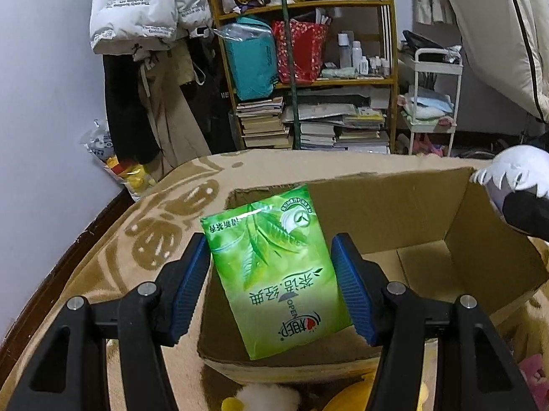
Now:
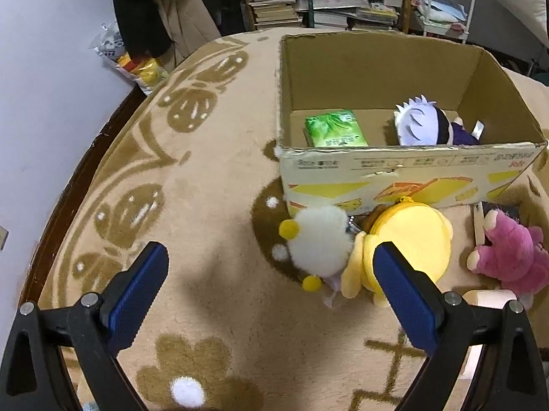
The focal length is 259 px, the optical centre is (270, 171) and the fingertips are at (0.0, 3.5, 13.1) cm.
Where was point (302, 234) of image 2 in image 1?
out of view
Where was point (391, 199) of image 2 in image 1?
[351, 376]
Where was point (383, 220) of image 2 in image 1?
[336, 406]
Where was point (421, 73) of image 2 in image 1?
[398, 215]
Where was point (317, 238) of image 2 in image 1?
out of view
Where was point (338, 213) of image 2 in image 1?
[288, 393]
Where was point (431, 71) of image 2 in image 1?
[409, 211]
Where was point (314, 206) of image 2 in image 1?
[261, 384]
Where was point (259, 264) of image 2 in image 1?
out of view
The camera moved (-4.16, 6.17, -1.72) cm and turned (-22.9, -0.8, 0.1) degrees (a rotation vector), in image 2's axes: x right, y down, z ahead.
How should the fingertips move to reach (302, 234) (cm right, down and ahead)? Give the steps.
Same point in image 1: out of view, so can't triangulate
Depth by eye ≈ 19.4 cm
Right of the camera = (x − centre x) × depth / focal length = (302 − 270) × 19.4 / 259 = 2.4 cm
Down from the camera = (y − centre y) × depth / focal length = (234 − 171) × 19.4 / 259 = 4.7 cm
Offset = (right, down, depth) − fingertips = (2.4, 4.7, 19.4) − (0.0, 3.5, 13.1) = (2.4, 1.2, 6.3) cm
Between the fingers? no
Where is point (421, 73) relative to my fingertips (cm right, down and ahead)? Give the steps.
Same point in image 1: (398, 215)
Lens distortion: too large to triangulate
Depth by eye ≈ 24.4 cm
Right of the camera ≈ 17.3 cm
Down from the camera ≈ -11.3 cm
Offset = (right, down, depth) − fingertips = (17.3, -11.3, 24.4) − (0.0, 3.5, 13.1) = (17.3, -14.8, 11.3) cm
Between the fingers? no
